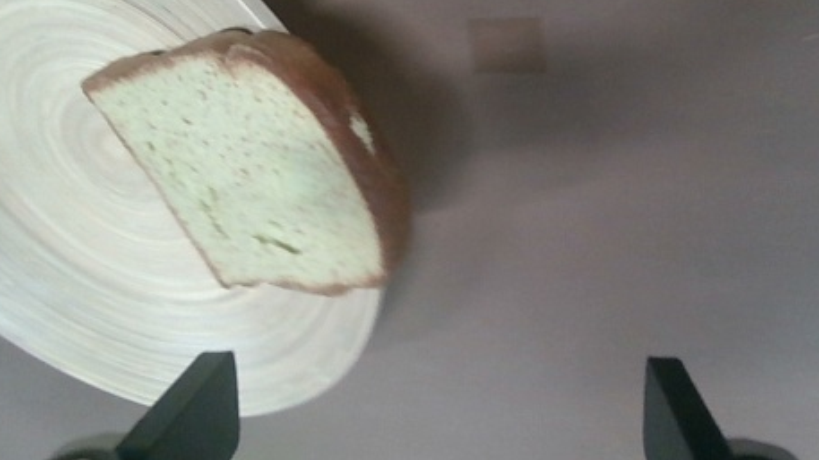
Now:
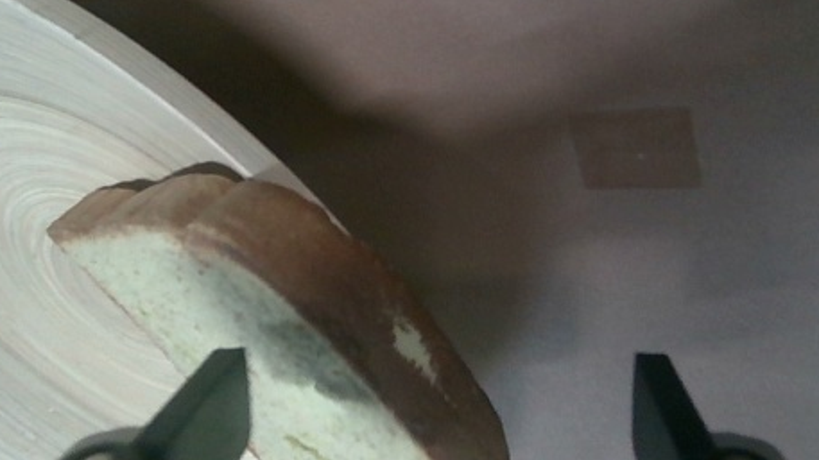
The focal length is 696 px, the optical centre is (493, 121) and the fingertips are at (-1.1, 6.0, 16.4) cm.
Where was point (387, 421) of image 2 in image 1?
[343, 178]
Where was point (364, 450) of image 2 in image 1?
[320, 214]
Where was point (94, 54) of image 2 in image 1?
out of view
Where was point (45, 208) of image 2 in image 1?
[67, 75]
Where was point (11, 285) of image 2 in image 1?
[16, 145]
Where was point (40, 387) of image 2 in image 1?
[22, 238]
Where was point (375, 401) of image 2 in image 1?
[337, 162]
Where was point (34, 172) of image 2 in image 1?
[65, 45]
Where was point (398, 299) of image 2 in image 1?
[355, 103]
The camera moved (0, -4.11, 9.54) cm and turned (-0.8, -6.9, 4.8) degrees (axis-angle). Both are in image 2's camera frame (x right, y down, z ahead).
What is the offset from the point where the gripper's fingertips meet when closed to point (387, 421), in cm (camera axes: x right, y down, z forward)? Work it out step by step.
Same point in image 1: (343, 178)
Lens distortion: small
With the camera's turn undone = (343, 178) rotated by (0.8, 6.9, -4.8) degrees = (434, 176)
Shift in y = 176 - 421 = -245 px
Pixels from centre = 176 - 121 = 55 px
Depth = (focal length * move down - pixels from centre * move ahead) / shift = (696 * (-4.11) - 55 * 9.54) / (-245) = (-2860.56 - 524.7) / (-245) = -3385.26 / (-245) = 13.8 cm
Right of the camera = (x - centre x) * depth / focal length = (387 - 493) * 13.8 / 696 = -2.1 cm
Down from the camera = (y - centre y) * depth / focal length = (421 - 121) * 13.8 / 696 = 5.9 cm
From the fingertips = (right, down, depth) - fingertips = (-2.1, 5.9, 13.8) - (-1.1, 6.0, 16.4) = (-1.0, -0.1, -2.6) cm
If I closed now, would that point be between the fingertips? maybe
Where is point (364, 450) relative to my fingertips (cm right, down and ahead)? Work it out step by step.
Same point in image 1: (320, 214)
Lens distortion: small
With the camera's turn undone = (320, 214) rotated by (0.8, 6.9, -4.8) degrees = (415, 213)
Shift in y = 213 - 450 = -237 px
Pixels from centre = 213 - 121 = 92 px
Depth = (focal length * move down - pixels from centre * move ahead) / shift = (696 * (-4.11) - 92 * 9.54) / (-237) = (-2860.56 - 877.68) / (-237) = -3738.24 / (-237) = 15.8 cm
Right of the camera = (x - centre x) * depth / focal length = (364 - 493) * 15.8 / 696 = -2.9 cm
Down from the camera = (y - centre y) * depth / focal length = (450 - 121) * 15.8 / 696 = 7.5 cm
From the fingertips = (right, down, depth) - fingertips = (-2.9, 7.5, 15.8) - (-1.1, 6.0, 16.4) = (-1.8, 1.5, -0.6) cm
If I closed now, would that point be between the fingertips? maybe
